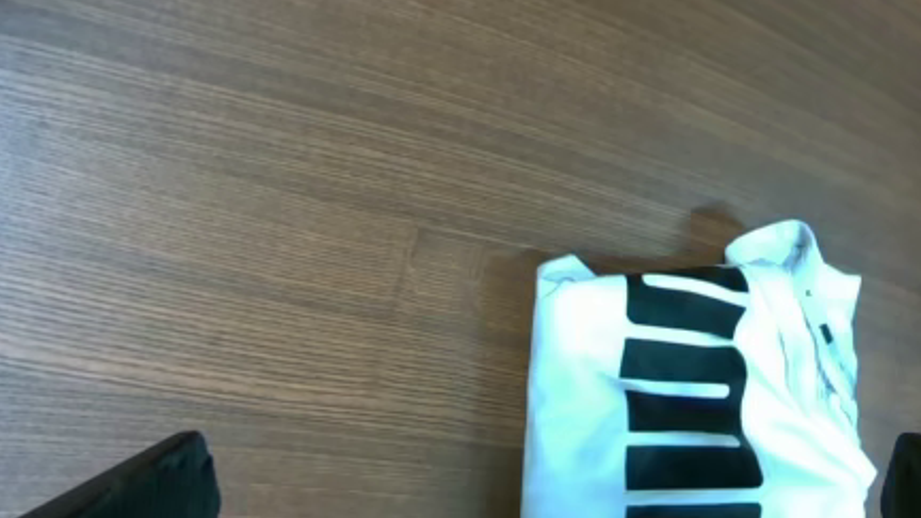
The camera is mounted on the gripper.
1. Which way should the end effector shift to line up with the white cloth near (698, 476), left or right?
right
2. find the forward offset of the white cloth from the fingertips along the tool axis
Roughly is fine.
around 7 inches
3. Work out whether, in its camera frame, the gripper shifts up or down to point straight at the white cloth.
down
